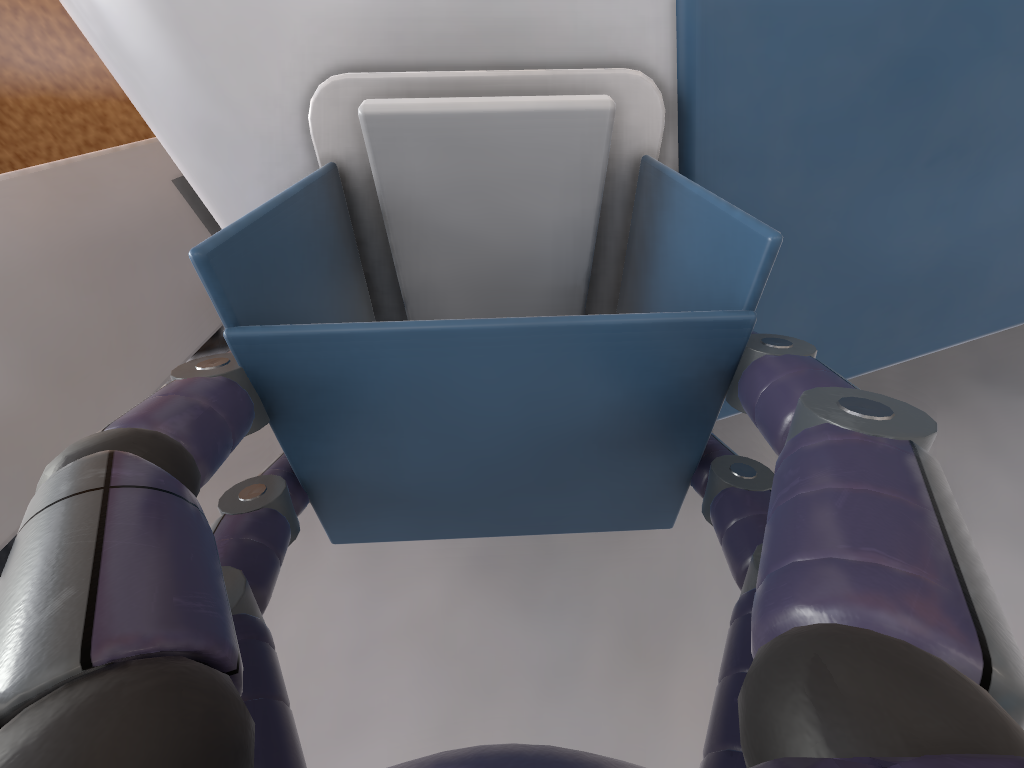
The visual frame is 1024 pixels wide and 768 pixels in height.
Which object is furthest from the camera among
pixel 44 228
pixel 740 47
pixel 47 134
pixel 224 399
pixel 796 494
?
pixel 47 134

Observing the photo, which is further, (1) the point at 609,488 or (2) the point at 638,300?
(2) the point at 638,300

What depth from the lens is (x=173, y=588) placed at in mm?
49

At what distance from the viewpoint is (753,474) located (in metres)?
0.132

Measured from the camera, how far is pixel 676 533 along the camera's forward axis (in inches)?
13.55

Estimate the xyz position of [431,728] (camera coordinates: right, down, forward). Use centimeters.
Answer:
(-5.6, 24.1, 28.7)

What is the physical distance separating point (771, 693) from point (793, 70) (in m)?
0.229

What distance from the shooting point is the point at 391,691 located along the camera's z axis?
1.022 feet

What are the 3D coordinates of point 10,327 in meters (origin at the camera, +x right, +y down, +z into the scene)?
(-0.612, -0.069, 0.501)

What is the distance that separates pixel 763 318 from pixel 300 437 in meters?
0.255

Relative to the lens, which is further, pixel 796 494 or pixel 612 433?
pixel 612 433

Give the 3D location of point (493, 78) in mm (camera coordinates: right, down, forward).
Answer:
(-7, -120, 162)

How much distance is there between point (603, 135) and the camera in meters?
0.148

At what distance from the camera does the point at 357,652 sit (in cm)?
34.0

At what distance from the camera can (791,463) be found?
0.236ft

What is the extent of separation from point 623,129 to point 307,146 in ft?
0.451

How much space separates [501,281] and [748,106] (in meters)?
0.130

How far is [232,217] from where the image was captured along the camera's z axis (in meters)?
0.206

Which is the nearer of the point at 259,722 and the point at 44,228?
the point at 259,722

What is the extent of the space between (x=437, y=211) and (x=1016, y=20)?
0.259m

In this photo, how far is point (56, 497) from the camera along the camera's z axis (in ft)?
0.199

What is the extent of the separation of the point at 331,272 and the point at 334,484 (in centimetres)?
8.4

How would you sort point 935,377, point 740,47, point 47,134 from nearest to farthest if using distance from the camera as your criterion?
point 740,47
point 935,377
point 47,134
